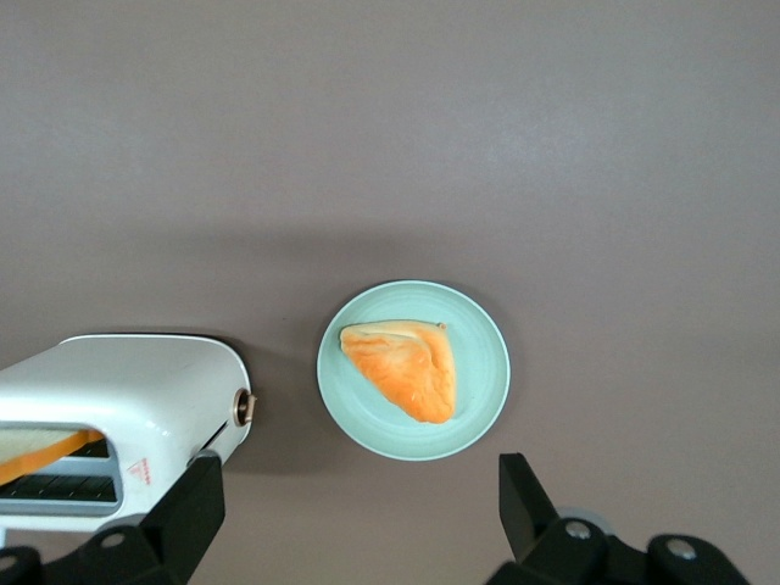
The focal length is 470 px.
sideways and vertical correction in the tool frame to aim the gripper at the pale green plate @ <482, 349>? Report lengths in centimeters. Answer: Right: 9.8 centimeters, down: 4.8 centimeters
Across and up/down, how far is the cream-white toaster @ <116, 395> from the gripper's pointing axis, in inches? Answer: Left: 8.6 inches, down: 2.3 inches
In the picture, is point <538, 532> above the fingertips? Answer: No
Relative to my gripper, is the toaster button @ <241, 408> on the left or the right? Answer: Left
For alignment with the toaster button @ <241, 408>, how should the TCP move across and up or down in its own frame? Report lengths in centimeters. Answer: Left: 15.2 centimeters, down: 10.9 centimeters
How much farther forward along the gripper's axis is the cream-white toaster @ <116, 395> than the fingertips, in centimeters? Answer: Around 21.6 centimeters
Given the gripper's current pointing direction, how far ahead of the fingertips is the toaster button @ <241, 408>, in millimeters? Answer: Around 321 millimeters
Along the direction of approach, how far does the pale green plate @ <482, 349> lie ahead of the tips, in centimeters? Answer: Around 33.4 centimeters
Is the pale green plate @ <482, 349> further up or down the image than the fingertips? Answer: Up
